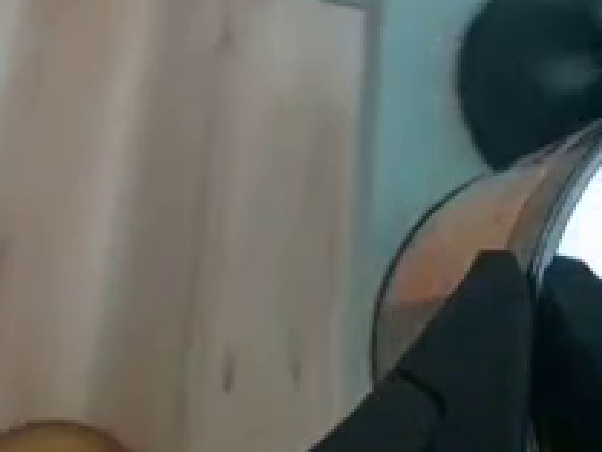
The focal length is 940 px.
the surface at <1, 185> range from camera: 353 millimeters
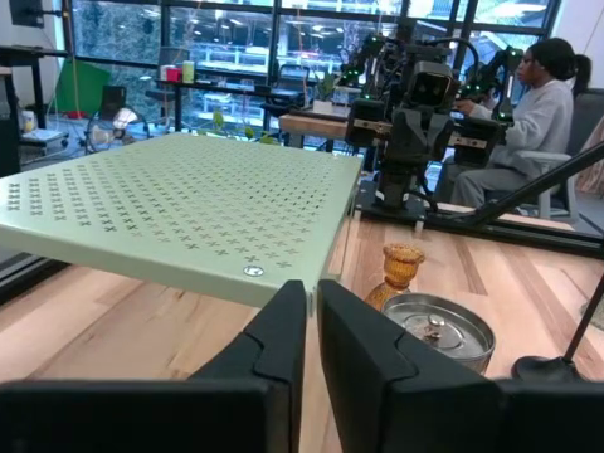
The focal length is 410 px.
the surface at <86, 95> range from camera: 4018 millimeters
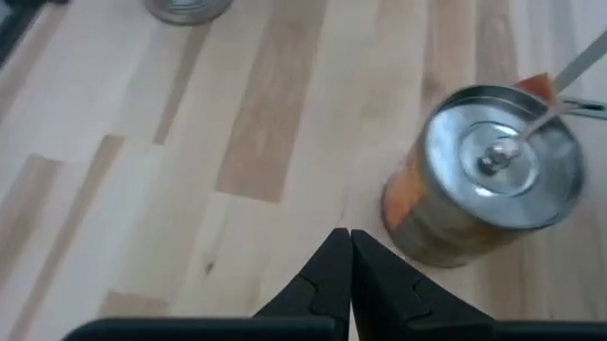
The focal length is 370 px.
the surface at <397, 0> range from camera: 328 millimeters
